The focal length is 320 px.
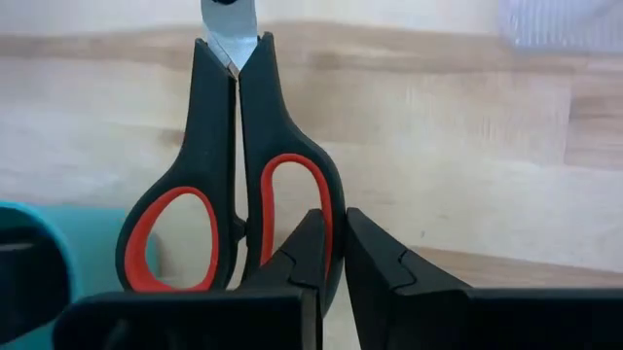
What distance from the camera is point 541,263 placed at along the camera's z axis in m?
0.140

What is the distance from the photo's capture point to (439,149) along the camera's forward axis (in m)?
0.146

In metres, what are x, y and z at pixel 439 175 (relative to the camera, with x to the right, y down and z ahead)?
(0.060, 0.002, 0.146)

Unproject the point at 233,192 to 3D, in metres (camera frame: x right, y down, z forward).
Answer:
(-0.024, 0.006, 0.099)

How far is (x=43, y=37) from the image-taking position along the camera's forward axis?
0.176 metres

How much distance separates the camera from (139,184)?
166 mm

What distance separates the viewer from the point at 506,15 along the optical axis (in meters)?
0.143

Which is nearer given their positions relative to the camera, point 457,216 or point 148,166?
point 457,216

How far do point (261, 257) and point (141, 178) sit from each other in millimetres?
101

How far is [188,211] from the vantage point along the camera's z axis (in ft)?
0.533

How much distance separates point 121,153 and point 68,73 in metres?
0.055

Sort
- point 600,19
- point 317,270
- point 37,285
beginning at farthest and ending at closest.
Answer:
point 600,19, point 37,285, point 317,270

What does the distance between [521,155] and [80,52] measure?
231mm

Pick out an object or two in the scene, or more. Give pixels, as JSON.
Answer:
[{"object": "red-handled scissors", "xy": [235, 175]}]

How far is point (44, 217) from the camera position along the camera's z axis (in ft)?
0.362

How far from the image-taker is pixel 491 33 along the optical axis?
0.471 feet

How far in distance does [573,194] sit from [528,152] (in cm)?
2.7

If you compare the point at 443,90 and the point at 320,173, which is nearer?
the point at 320,173
